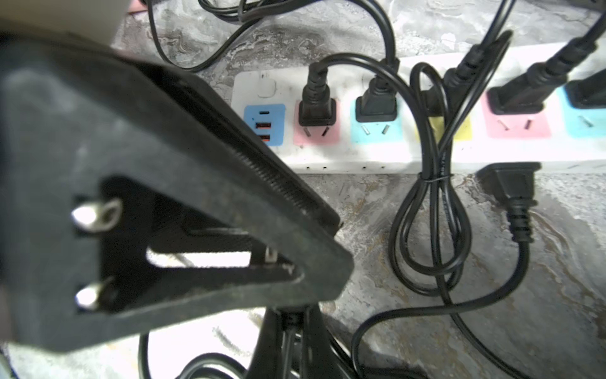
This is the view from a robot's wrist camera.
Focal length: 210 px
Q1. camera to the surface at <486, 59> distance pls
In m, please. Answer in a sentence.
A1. It's 0.11 m away.

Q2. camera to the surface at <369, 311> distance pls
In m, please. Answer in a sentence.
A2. It's 0.15 m away.

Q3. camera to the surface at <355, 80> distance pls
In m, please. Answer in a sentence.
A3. It's 0.16 m away.

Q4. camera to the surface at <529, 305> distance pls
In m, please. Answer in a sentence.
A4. It's 0.14 m away.

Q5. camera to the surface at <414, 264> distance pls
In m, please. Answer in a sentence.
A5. It's 0.13 m away.

